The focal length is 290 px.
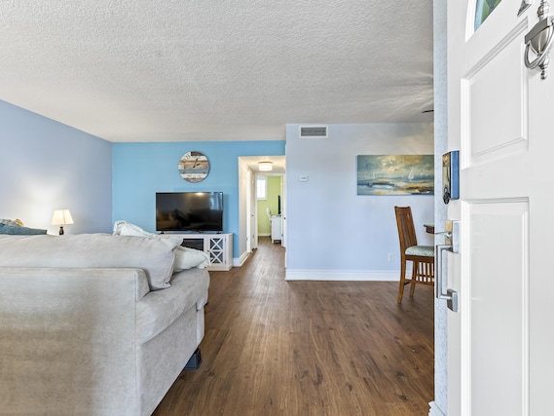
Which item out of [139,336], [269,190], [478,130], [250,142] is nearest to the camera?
[478,130]

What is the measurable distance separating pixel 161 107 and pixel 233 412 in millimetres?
3241

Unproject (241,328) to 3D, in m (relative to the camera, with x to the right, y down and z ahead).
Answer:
(-0.31, 1.05, 2.57)

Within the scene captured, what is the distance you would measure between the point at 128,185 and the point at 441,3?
5.41 metres

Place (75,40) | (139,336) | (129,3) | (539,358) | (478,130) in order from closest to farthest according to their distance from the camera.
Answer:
(539,358) → (478,130) → (139,336) → (129,3) → (75,40)

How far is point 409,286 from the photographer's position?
4.01 meters

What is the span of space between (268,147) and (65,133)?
3063mm

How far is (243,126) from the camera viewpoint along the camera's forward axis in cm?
433

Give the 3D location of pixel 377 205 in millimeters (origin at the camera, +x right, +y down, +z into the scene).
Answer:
(1474, -43, 4309)

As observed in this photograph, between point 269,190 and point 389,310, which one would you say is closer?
point 389,310

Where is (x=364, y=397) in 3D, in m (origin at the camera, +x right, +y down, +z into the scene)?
(0.49, 1.07, 1.65)

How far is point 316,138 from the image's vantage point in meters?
4.34

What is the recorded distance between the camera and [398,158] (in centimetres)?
428

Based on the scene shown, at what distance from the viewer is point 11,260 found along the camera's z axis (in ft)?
4.49

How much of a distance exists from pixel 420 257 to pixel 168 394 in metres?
2.68

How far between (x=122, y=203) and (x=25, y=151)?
1946 mm

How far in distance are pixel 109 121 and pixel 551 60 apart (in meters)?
4.63

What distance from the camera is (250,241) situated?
6.98 m

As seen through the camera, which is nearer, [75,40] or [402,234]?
[75,40]

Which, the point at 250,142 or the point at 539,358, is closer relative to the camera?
the point at 539,358

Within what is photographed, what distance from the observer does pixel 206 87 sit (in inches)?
116

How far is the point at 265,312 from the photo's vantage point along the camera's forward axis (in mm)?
2999

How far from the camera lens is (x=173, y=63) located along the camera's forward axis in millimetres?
2471
